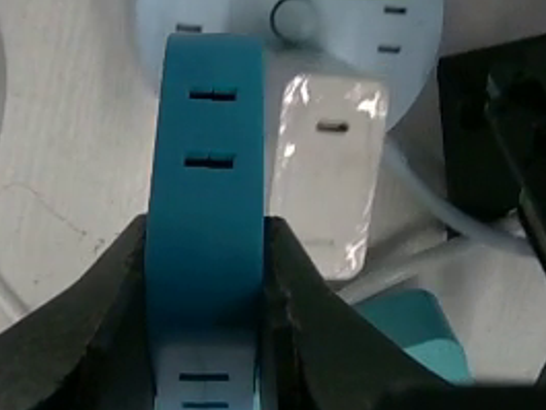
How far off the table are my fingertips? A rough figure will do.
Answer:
141 mm
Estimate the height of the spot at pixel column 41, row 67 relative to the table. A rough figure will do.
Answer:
0 mm
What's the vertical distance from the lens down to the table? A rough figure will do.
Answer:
280 mm
